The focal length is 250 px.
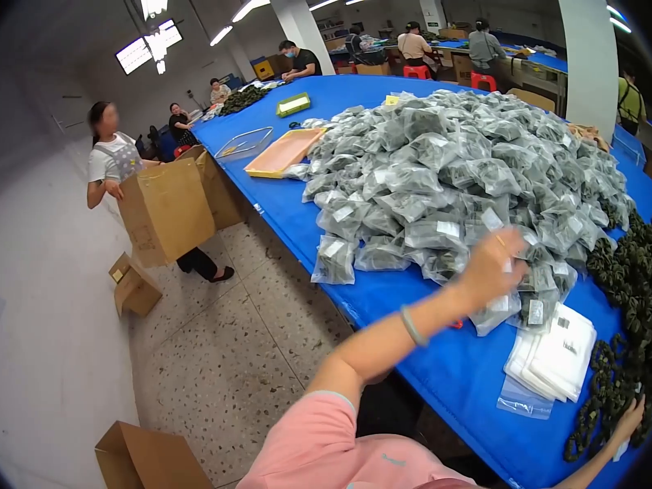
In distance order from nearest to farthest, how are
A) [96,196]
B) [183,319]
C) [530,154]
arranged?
[530,154]
[96,196]
[183,319]

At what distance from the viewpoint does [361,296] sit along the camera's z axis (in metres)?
0.547

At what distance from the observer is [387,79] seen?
171.7cm

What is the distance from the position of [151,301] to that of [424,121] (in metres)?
2.358

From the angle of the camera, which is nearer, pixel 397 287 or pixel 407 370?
pixel 407 370

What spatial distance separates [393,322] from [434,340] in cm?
15.4

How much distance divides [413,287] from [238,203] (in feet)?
6.612

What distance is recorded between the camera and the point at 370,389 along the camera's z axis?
55.8cm

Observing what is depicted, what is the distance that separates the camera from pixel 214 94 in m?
4.352

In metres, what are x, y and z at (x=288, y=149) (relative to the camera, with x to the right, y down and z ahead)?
(-0.171, -0.449, 1.107)

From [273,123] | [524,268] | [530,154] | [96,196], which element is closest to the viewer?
[524,268]

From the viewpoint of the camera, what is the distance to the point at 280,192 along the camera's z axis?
3.185 ft

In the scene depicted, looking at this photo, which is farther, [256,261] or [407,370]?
[256,261]

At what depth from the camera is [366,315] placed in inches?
20.19

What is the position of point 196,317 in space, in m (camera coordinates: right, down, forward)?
(-1.003, 0.569, 1.704)

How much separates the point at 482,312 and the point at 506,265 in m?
0.107

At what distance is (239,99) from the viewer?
2.553 m

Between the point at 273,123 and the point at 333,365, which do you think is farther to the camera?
the point at 273,123

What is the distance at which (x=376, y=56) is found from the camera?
309.9 cm

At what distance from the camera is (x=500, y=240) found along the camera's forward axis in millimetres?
306

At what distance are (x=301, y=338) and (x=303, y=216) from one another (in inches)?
32.25

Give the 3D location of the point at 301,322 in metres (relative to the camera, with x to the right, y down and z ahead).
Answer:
(-0.142, 0.454, 1.409)

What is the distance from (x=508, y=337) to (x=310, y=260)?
0.524 metres
